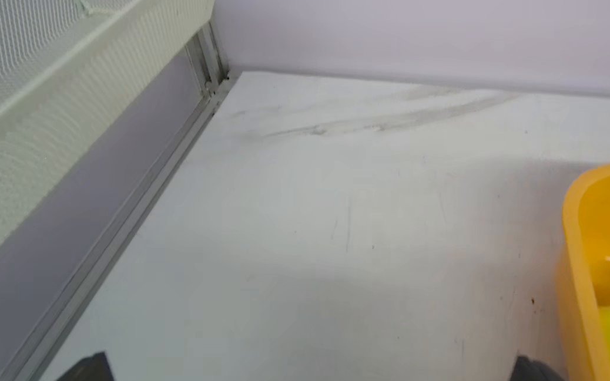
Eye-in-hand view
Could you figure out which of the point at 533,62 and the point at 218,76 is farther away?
point at 218,76
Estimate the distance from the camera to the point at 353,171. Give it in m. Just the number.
0.343
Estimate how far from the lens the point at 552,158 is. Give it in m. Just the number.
0.318
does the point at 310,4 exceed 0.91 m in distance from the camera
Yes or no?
No.
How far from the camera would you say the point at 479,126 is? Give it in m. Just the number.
0.356
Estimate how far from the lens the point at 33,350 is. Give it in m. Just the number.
0.288
